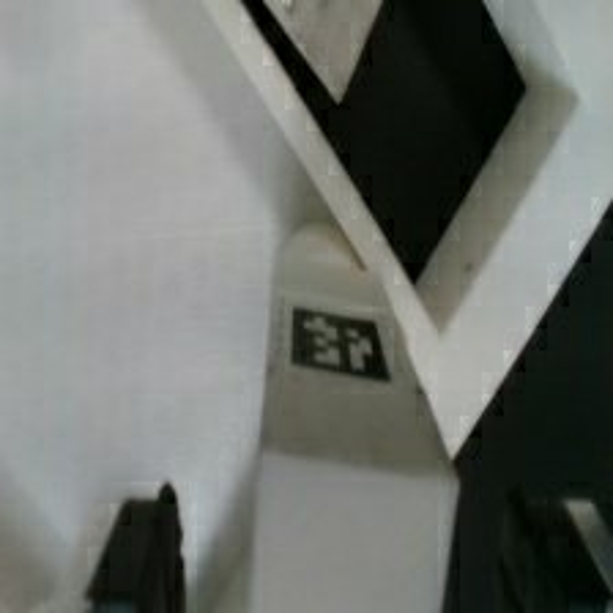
Tell me how far into the scene the leg at pixel column 343, row 411 sits, measured from the camera. In cm, please. 7.1
State how much farther from the camera the point at column 173, row 411 is than the point at column 439, row 398. In cm, please. 2.6
From where this photo was taken, how far away is the point at column 521, row 223? In cm, please. 12.4
The point at column 431, row 97 is how far from the camera? In cm, please. 14.5
Which of the two, the point at column 17, row 206 or the point at column 562, row 387, is further from the camera? point at column 562, row 387
Could you estimate how far the point at column 507, row 39 is from the camera? In cm, please. 13.9
Estimate how far the point at column 521, row 223 lies from the leg at pixel column 343, row 411 in the physical scene. In cm, please. 7.9
